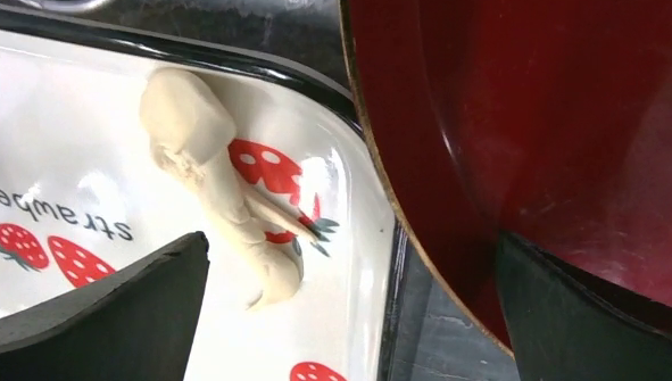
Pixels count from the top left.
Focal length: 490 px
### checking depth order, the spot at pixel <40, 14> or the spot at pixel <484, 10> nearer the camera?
the spot at pixel <484, 10>

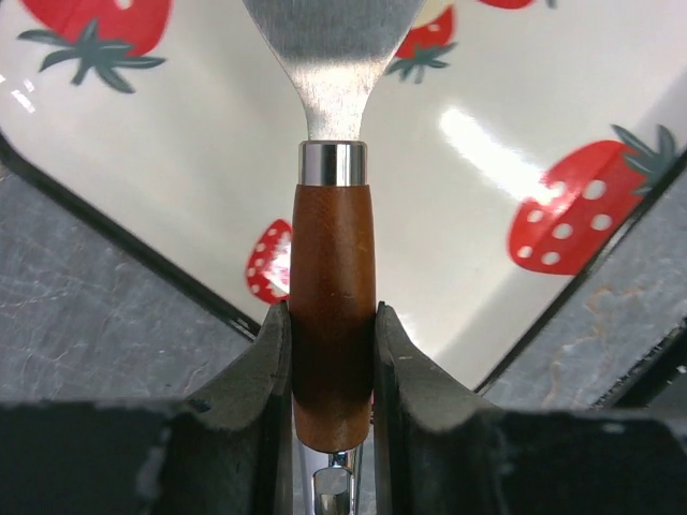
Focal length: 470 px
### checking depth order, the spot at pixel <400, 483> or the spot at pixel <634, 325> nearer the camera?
the spot at pixel <400, 483>

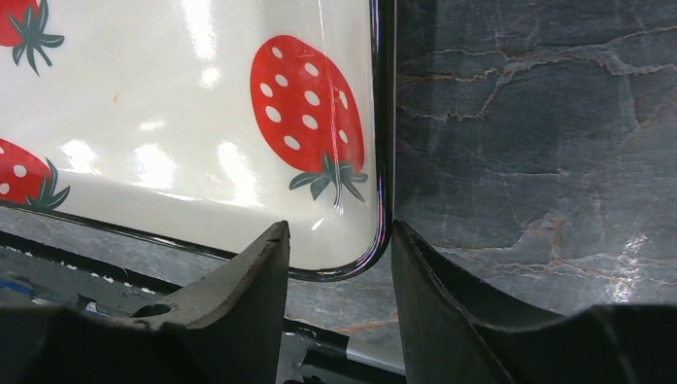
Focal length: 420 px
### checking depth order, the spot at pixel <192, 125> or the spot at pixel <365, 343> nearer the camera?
the spot at pixel <192, 125>

